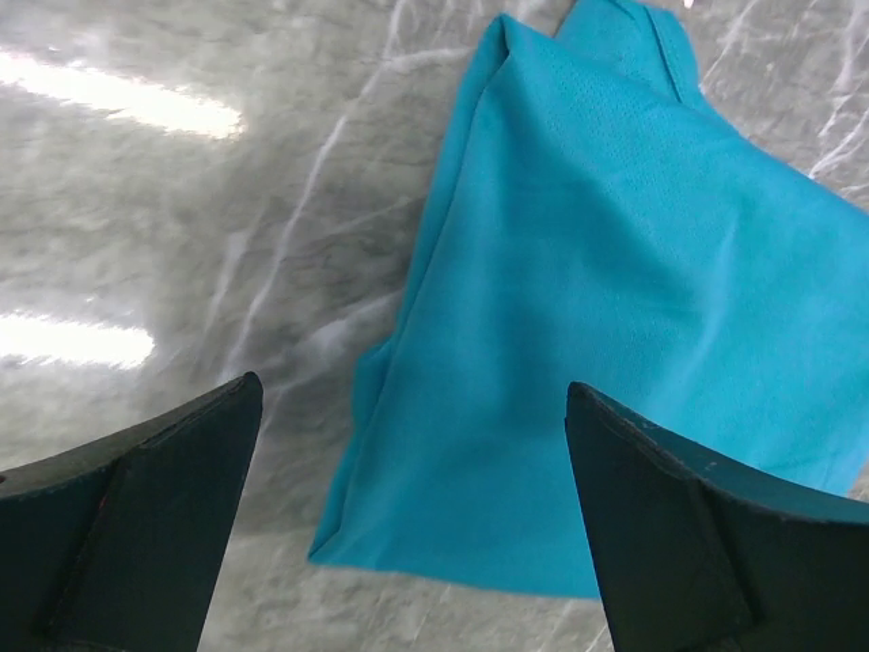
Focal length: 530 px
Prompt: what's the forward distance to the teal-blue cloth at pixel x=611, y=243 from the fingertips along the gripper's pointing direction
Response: Something like 5.0 centimeters.

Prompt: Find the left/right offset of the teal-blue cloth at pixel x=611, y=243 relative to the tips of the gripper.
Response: From here, 6.3 centimeters to the right.

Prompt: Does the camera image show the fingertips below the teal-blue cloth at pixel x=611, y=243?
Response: Yes.

